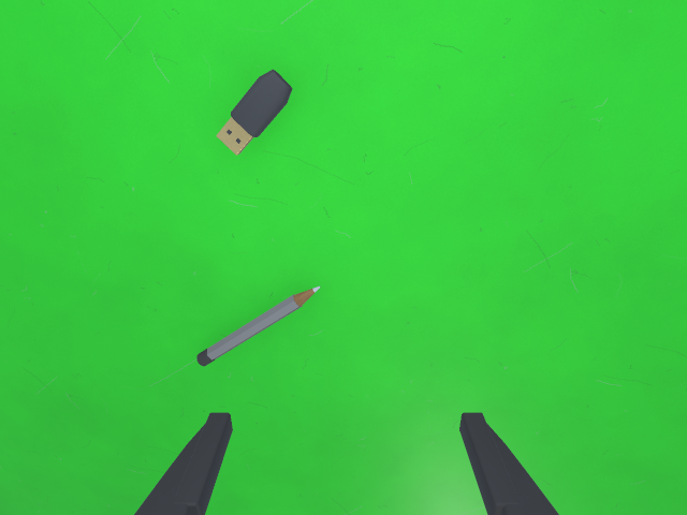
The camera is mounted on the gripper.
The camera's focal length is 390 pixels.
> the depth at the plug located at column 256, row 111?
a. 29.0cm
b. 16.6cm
b
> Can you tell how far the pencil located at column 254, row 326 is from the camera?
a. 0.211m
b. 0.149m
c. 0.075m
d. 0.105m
a
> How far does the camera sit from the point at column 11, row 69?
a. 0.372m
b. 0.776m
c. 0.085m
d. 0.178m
d
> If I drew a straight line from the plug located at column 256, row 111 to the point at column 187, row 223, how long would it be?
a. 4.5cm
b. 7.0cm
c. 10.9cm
b
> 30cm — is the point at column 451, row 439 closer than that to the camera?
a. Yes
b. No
a
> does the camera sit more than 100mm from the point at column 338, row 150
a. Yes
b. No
a
